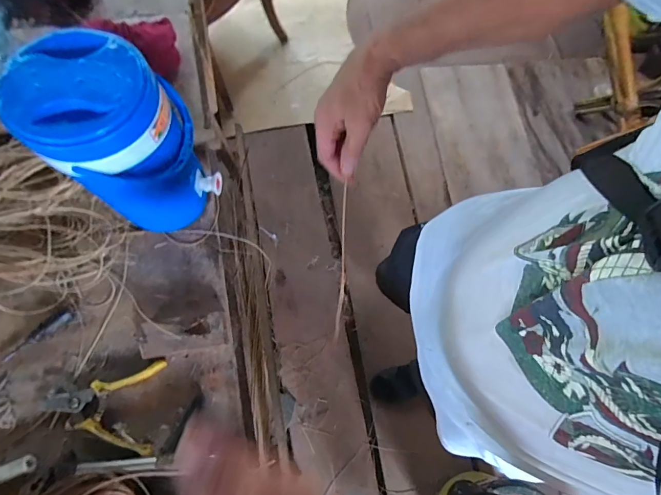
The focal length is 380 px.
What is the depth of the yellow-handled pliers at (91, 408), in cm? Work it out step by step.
Edges: (47, 408), (167, 362)
Real span across the line of sight ≈ 19.6 cm
Span in the image = √((167 − 47)² + (408 − 362)²) = 129 px
Distance = focal length × real span / span in the image = 380 × 19.6 / 129 = 57.7 cm
